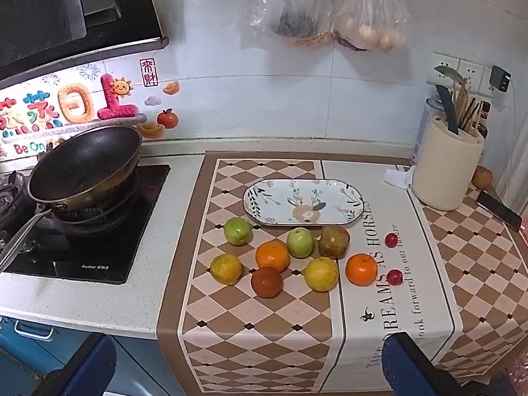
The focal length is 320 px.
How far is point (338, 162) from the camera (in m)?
0.87
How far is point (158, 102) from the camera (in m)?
0.82
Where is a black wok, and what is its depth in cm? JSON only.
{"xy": [77, 175], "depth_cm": 77.3}
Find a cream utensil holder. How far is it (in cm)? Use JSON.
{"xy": [446, 161], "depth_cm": 63.9}
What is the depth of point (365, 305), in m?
0.57
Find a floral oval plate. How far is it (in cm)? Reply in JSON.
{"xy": [273, 201], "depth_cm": 75.7}
